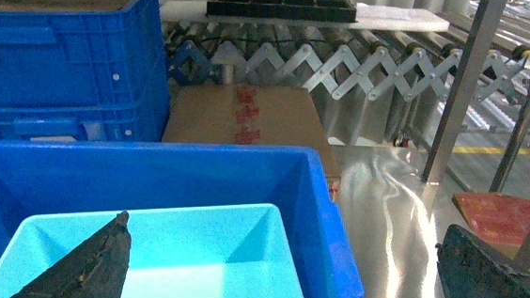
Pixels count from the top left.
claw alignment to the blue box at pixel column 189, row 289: left: 0.093 m and down: 0.341 m
